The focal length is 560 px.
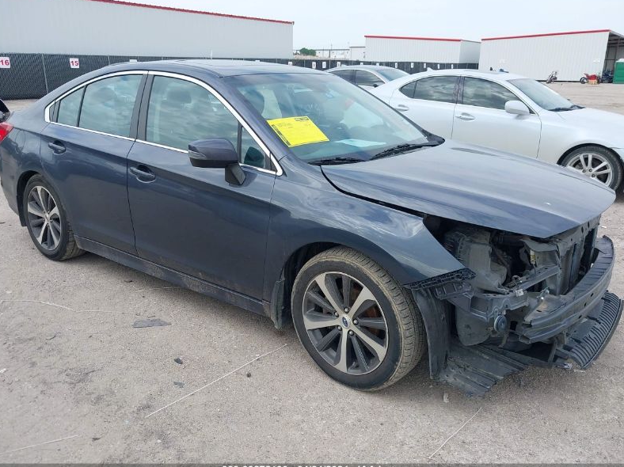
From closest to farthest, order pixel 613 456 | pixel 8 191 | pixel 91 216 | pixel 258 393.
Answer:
pixel 613 456, pixel 258 393, pixel 91 216, pixel 8 191

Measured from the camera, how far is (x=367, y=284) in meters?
2.87

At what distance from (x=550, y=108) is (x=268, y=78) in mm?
5184

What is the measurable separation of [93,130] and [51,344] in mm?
1621

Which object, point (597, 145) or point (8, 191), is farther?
point (597, 145)

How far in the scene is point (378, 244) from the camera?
2.78 meters

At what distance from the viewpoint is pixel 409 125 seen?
431cm

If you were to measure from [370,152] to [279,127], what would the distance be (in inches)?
23.6

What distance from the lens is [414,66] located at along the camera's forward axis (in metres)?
37.0

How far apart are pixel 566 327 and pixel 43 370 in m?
2.91

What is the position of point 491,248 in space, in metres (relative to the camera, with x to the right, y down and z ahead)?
(0.91, 0.08, 2.85)

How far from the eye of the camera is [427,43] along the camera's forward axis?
174ft

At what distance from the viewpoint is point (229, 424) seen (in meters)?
2.85

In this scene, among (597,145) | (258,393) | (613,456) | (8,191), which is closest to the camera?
(613,456)

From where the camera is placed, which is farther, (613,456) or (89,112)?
(89,112)

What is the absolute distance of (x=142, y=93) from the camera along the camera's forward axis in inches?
156

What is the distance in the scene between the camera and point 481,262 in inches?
110

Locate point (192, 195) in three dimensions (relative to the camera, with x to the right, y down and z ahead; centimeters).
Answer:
(-75, -24, 352)

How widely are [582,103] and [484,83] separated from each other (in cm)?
1889

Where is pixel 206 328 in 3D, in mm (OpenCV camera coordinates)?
(-720, 650, 3841)

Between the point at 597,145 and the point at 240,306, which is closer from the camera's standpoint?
the point at 240,306

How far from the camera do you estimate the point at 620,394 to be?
122 inches

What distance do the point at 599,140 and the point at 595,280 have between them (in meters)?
4.55
